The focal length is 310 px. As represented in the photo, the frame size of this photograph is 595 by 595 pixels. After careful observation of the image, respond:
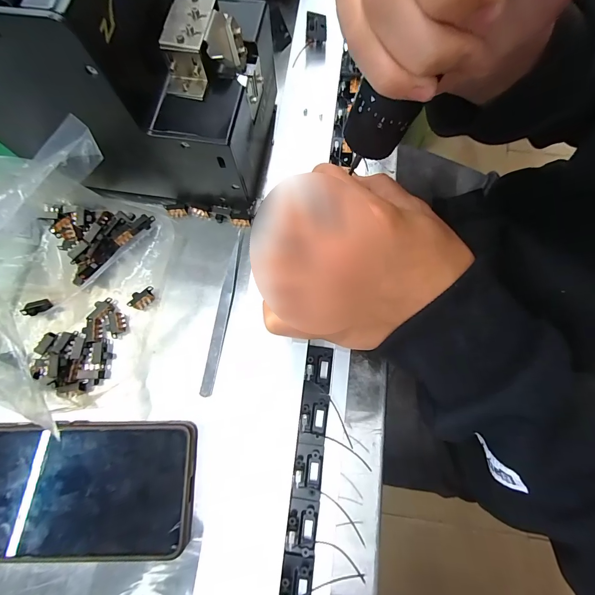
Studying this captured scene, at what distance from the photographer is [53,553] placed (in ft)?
0.65

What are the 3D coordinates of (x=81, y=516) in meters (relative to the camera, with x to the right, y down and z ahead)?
(-0.137, 0.139, 0.203)

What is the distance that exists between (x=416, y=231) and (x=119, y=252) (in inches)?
8.98

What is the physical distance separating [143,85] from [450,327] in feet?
0.79

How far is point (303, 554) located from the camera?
17.9cm

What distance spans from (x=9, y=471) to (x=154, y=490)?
101 millimetres

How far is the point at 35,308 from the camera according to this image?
9.69 inches

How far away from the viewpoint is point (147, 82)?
20.4cm

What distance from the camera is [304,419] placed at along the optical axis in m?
0.19

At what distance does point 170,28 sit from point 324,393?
0.24m

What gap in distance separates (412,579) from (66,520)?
108.4cm

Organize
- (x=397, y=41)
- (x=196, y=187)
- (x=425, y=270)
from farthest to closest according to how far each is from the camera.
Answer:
(x=196, y=187) → (x=425, y=270) → (x=397, y=41)

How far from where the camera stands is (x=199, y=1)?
0.19m

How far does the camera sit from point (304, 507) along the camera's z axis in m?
0.19

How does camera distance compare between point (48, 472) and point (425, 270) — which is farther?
point (48, 472)

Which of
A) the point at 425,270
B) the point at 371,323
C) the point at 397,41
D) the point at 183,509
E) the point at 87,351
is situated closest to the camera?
the point at 397,41

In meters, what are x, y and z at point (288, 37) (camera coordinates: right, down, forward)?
(-0.009, -0.266, 0.318)

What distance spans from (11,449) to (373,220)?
279 mm

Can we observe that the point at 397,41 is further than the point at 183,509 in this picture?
No

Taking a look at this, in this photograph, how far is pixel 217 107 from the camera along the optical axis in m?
0.20

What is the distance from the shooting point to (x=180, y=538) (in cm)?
20.3

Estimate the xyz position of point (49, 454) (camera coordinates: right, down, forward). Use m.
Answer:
(-0.166, 0.105, 0.214)

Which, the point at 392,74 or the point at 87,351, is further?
the point at 87,351
